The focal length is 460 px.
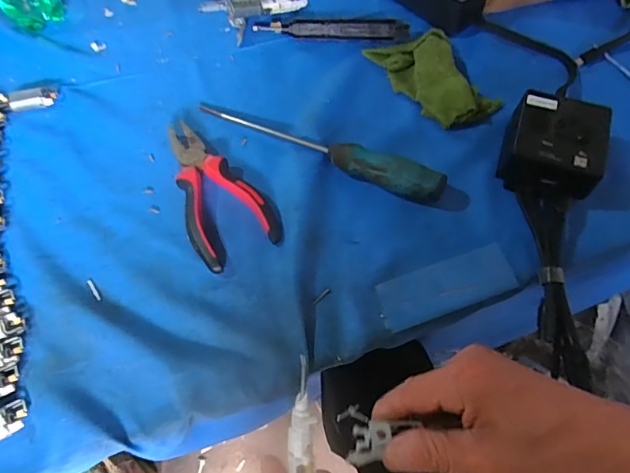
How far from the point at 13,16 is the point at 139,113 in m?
0.212

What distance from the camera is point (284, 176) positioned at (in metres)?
0.425

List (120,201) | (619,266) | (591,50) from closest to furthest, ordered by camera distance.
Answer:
(120,201)
(591,50)
(619,266)

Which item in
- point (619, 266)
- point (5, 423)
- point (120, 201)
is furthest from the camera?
point (619, 266)

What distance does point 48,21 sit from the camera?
533 millimetres

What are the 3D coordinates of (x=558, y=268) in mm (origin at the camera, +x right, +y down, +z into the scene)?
(193, 26, 363)

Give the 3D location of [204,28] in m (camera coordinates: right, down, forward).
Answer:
(-0.124, -0.233, 0.516)

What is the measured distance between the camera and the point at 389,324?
0.363 m

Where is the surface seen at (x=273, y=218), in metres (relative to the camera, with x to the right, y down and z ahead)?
(-0.035, -0.015, 0.395)

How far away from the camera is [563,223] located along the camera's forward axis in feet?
1.233

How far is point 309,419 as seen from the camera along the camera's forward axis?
0.919ft

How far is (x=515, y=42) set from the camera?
0.497 metres

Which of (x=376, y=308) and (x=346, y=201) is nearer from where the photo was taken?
(x=376, y=308)

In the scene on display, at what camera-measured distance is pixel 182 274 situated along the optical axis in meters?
0.388

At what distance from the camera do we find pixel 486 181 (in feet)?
1.376

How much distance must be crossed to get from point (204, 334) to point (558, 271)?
284 mm

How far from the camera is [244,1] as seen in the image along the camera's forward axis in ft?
1.625

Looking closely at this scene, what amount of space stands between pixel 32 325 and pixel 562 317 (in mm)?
418

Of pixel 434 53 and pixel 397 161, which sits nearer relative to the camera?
pixel 397 161

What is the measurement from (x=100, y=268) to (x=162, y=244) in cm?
5.3

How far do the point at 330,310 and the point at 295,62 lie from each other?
273 mm

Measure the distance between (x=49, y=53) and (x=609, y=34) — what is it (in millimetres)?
600
